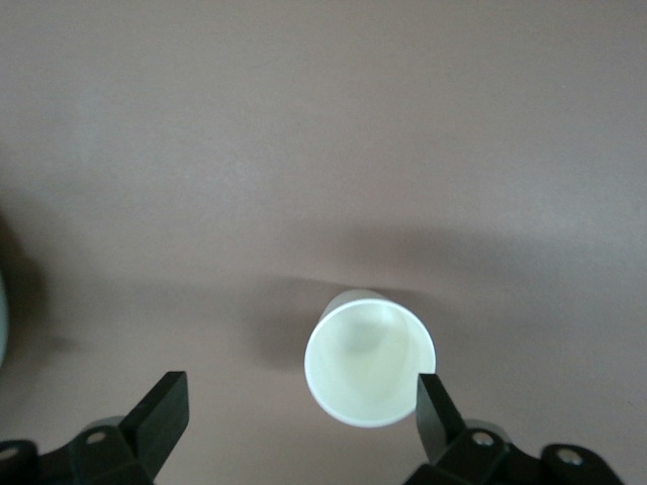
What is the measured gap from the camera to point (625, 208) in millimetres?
304

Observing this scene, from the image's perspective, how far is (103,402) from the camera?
12.43 inches

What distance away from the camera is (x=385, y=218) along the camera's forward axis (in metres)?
0.303

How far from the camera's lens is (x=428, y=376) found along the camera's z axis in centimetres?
14.4

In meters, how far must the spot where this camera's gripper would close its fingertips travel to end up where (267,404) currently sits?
0.171

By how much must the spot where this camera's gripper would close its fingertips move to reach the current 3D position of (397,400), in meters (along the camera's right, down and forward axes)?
(0.055, 0.034, 0.080)

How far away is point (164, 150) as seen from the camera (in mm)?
296

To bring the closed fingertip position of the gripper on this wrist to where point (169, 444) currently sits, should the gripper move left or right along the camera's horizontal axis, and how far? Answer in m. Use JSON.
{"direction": "left", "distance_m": 0.044}

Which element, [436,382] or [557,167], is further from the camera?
[557,167]

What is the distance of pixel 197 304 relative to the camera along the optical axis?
1.012ft

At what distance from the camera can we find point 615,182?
0.302 m

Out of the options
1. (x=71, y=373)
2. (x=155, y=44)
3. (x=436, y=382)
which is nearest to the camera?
(x=436, y=382)

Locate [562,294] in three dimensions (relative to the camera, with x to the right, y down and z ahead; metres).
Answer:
(0.188, 0.038, 0.311)

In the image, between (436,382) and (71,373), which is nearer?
(436,382)

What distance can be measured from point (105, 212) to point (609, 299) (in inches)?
15.87

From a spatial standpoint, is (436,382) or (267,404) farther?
(267,404)

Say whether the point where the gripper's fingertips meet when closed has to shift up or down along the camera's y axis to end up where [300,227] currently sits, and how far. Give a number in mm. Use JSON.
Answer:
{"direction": "up", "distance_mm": 77}

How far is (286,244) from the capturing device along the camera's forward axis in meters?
0.304

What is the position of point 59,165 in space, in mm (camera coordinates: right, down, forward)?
(-204, -62, 296)

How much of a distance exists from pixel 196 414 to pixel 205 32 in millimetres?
298

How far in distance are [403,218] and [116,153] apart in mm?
225

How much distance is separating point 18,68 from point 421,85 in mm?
300

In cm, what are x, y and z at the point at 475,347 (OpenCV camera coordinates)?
(12.0, 8.1, 31.4)

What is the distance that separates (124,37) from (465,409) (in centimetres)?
39.2

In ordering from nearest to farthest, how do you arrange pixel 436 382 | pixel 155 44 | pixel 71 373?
1. pixel 436 382
2. pixel 155 44
3. pixel 71 373

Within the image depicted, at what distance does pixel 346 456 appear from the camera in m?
0.323

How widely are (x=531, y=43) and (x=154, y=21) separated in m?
0.281
